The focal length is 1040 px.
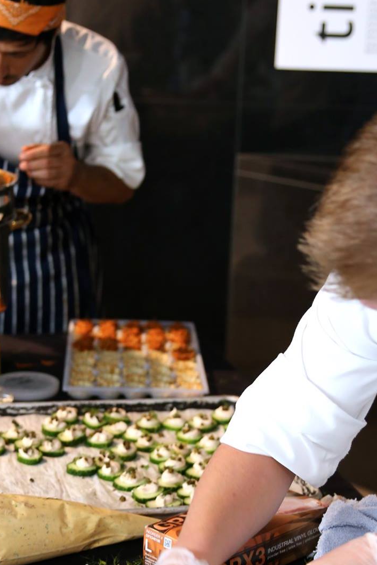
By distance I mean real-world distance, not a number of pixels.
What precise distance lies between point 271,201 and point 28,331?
1.78m

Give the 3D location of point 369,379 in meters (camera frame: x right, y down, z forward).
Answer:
(0.30, 0.16, 1.73)

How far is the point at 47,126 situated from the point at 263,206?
1678 millimetres

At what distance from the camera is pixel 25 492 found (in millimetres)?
1964

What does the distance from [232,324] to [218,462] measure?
10.7 feet

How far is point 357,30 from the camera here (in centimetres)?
448

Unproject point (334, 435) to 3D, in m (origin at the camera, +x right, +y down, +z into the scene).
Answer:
(0.24, 0.25, 1.71)

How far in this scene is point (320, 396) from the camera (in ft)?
5.58

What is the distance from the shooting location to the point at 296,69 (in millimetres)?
4598

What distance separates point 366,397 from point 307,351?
129 millimetres

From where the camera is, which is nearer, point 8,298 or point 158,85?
point 8,298

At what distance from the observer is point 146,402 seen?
241 cm

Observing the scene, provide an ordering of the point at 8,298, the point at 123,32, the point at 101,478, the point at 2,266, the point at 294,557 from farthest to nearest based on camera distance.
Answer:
the point at 123,32
the point at 8,298
the point at 2,266
the point at 101,478
the point at 294,557

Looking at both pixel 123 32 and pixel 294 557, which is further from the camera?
pixel 123 32

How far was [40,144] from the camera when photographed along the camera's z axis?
3.09 metres

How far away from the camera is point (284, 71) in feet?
15.2

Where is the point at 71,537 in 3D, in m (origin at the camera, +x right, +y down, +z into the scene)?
(-0.20, 0.43, 1.71)

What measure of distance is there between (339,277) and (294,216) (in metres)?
3.46

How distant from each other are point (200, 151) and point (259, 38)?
55cm

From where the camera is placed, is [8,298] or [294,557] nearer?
[294,557]

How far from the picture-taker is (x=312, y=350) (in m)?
1.73

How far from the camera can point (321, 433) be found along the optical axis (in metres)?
1.69

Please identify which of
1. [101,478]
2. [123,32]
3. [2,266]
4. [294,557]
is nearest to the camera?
[294,557]
